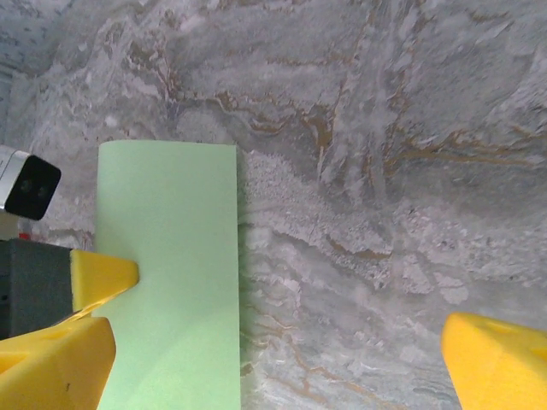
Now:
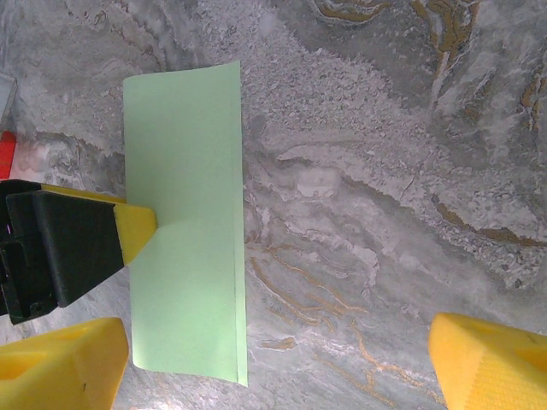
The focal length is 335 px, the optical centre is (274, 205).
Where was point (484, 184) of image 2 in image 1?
[352, 223]
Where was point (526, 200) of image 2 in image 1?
[376, 229]
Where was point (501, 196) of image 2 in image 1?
[362, 228]
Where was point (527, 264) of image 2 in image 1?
[383, 270]
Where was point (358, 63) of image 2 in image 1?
[275, 157]
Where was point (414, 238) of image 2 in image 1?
[320, 266]
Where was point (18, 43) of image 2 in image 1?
hidden
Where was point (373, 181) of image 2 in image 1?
[292, 231]
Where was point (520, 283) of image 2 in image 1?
[382, 284]
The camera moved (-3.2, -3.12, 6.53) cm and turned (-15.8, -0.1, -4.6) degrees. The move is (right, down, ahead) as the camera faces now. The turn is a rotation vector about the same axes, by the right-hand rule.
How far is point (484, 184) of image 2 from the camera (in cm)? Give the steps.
Match in image 1: (352, 223)
Lens distortion: small
Corrected for the turn = (352, 223) rotated by (15.8, 0.1, 4.6) degrees = (356, 136)
Disparity in x = 356 - 484 = -128 px
Pixels from centre = 356 - 274 = 82 px
Depth = (focal length × move right - pixels from centre × move ahead) / disparity = (335 × (-3.2) - 82 × 6.53) / (-128) = (-1072 - 535.46) / (-128) = -1607.46 / (-128) = 12.6 cm
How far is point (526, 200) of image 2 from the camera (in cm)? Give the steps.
Match in image 1: (376, 229)
Lens distortion: small
Corrected for the turn = (376, 229) rotated by (15.8, 0.1, 4.6) degrees = (380, 144)
Disparity in x = 380 - 526 = -146 px
Pixels from centre = 380 - 274 = 106 px
Depth = (focal length × move right - pixels from centre × move ahead) / disparity = (335 × (-3.2) - 106 × 6.53) / (-146) = (-1072 - 692.18) / (-146) = -1764.18 / (-146) = 12.1 cm
